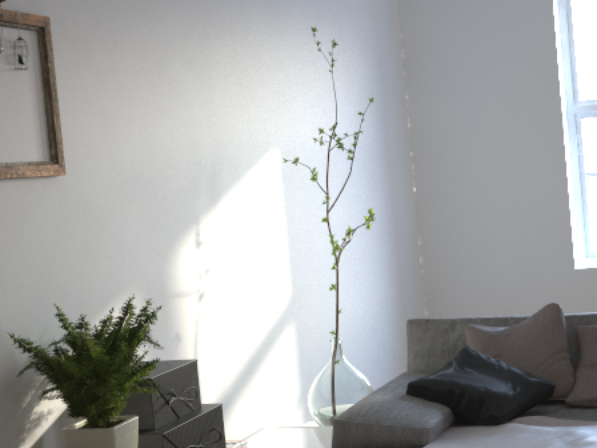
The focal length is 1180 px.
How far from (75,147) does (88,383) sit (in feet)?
2.75

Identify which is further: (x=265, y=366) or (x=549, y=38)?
(x=549, y=38)

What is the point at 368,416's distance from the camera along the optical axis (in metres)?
4.01

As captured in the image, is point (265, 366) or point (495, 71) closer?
point (265, 366)

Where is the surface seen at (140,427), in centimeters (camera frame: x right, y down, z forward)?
(-48, 61, 360)

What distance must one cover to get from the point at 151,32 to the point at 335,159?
1.87m

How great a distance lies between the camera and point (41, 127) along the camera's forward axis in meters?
3.49

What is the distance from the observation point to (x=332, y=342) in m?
4.81

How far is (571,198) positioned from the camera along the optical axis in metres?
6.91

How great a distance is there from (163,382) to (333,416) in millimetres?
1241

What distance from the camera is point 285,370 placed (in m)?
5.08

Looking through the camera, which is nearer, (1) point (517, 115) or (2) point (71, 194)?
(2) point (71, 194)

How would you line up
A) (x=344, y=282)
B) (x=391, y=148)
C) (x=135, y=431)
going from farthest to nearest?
(x=391, y=148)
(x=344, y=282)
(x=135, y=431)

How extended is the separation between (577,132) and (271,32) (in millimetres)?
2567

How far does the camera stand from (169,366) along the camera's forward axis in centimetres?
377

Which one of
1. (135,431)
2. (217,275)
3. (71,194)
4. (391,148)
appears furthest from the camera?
(391,148)

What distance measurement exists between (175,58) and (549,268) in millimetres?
3343

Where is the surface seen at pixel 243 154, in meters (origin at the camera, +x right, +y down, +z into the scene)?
(-0.22, -0.28, 4.83)

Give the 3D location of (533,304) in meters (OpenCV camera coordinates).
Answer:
(1.40, 0.48, 6.96)

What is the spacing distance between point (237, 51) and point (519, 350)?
1.65m

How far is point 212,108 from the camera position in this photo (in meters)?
4.58

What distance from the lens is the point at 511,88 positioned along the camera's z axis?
22.7 feet

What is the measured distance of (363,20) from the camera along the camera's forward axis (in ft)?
21.2
